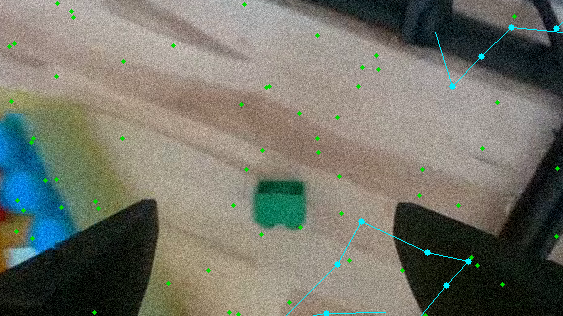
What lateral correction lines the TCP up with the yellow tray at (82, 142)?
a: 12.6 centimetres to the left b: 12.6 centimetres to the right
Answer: a
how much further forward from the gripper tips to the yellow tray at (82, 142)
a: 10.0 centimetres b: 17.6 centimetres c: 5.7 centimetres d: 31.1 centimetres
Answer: b
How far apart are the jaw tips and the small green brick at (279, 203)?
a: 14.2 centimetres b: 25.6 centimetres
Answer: a
